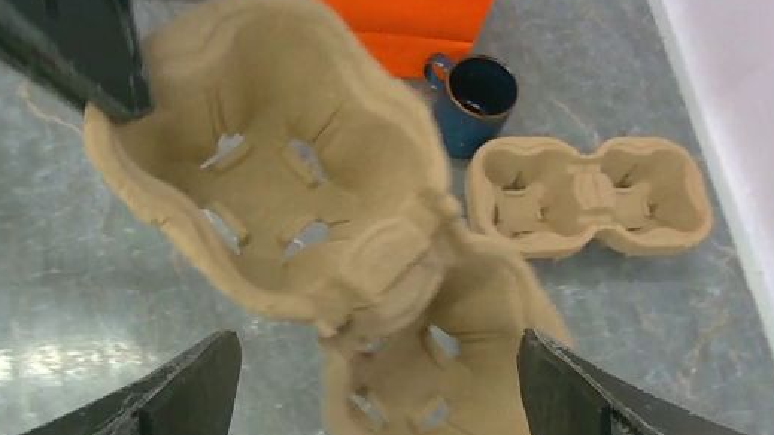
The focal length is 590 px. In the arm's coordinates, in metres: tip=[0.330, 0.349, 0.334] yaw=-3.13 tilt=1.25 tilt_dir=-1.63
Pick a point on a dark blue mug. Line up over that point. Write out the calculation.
Dark blue mug: pixel (476, 91)
Spot straight below the gripper: (354, 380)
Offset right in the picture ≈ 0.138 m
Offset up in the picture ≈ 0.301 m
Picture right, in the arm's axes = (cos(yaw), sin(yaw)) = (cos(-3.13), sin(-3.13)) = (-1.000, -0.012)
Picture up, in the arm's axes = (-sin(yaw), cos(yaw)) = (0.012, -1.000)
Move = offset right · picture right + offset up · picture up = 0.138 · (-1.000, -0.012) + 0.301 · (0.012, -1.000) = (-0.134, -0.303) m
Goal = tip + move = (0.330, 0.349) + (-0.134, -0.303) = (0.196, 0.046) m
Distance to move = √((-0.134)² + (-0.303)²) = 0.331 m
Lined up before moving (within 0.02 m)? 0.331 ≥ 0.02, so no
